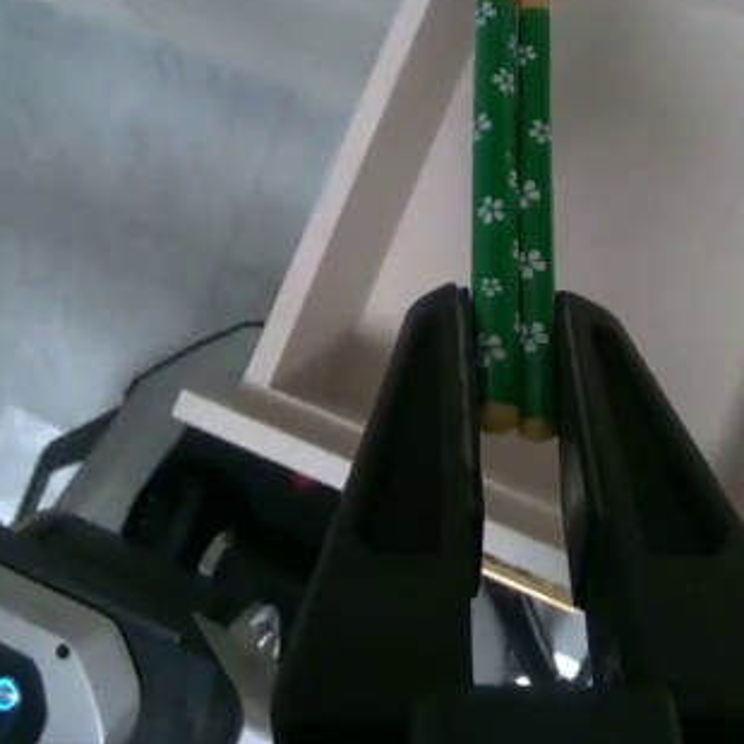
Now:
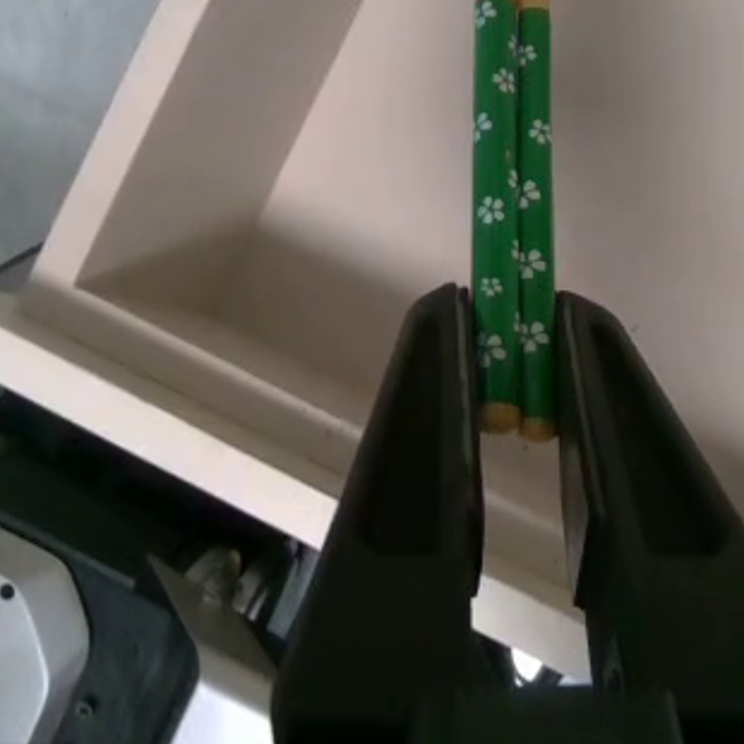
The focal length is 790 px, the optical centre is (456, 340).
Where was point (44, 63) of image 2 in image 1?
[154, 205]
